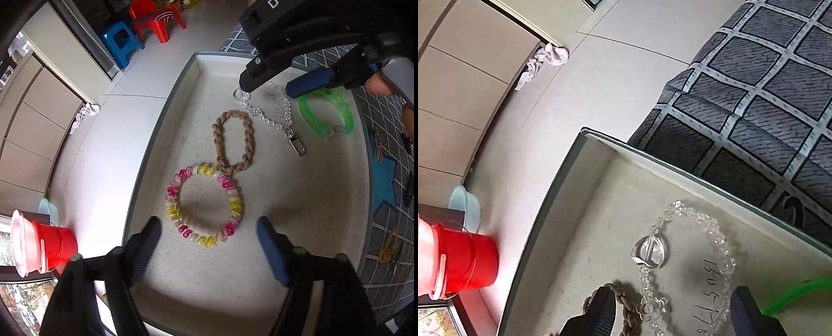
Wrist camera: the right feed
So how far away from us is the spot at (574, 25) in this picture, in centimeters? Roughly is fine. Approximately 129 centimeters.
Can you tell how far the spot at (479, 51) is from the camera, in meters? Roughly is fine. Approximately 1.13 meters.
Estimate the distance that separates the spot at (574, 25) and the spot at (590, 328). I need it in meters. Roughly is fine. Approximately 1.48 meters.
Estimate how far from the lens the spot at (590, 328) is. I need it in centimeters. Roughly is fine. Approximately 8 centimeters.
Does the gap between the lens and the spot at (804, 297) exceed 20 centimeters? Nope.
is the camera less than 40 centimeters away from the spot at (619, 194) Yep.
